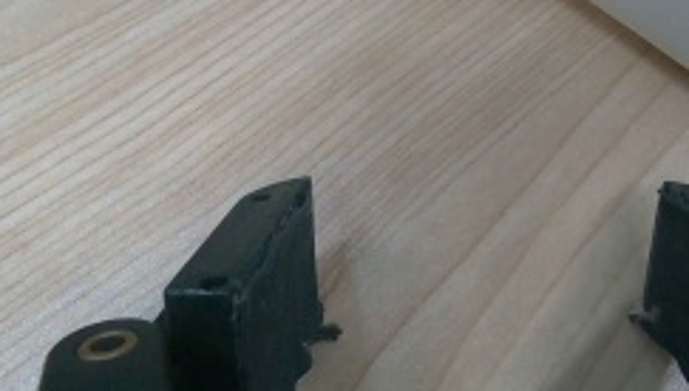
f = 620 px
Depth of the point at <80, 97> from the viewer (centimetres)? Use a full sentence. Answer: The estimated depth of the point at <80, 97> from the camera is 13.2 cm.
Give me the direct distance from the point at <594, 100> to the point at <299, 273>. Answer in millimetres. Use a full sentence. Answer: As the crow flies, the point at <594, 100> to the point at <299, 273> is 72 mm.
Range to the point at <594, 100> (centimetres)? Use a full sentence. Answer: Along the camera's viewing axis, the point at <594, 100> is 11.9 cm out.
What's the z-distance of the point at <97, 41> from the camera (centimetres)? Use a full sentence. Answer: The point at <97, 41> has a depth from the camera of 13.8 cm.
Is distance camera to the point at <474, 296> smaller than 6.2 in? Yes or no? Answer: yes
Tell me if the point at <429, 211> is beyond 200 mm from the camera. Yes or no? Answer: no
